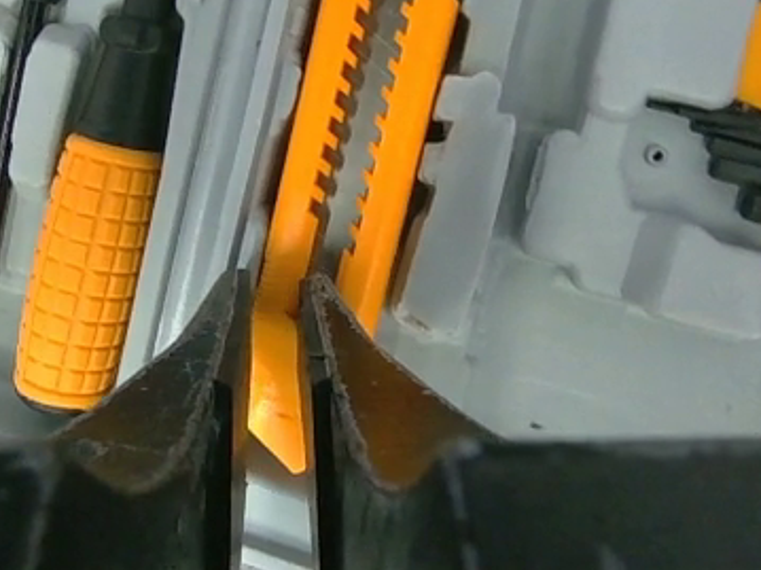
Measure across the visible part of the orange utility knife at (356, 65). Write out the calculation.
True span ~ 2.4 cm
Edges: (308, 55), (437, 83)
Apparent span = sqrt((437 - 308)**2 + (83 - 55)**2) = 132 px
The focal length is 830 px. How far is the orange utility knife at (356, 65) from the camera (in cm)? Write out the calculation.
Depth = focal length * true span / apparent span = 830 * 2.4 / 132 = 15.1 cm
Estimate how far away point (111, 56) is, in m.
0.157
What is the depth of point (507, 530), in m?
0.034
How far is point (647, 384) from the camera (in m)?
0.162
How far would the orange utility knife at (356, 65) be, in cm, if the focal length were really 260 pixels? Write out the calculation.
Depth = focal length * true span / apparent span = 260 * 2.4 / 132 = 4.7 cm
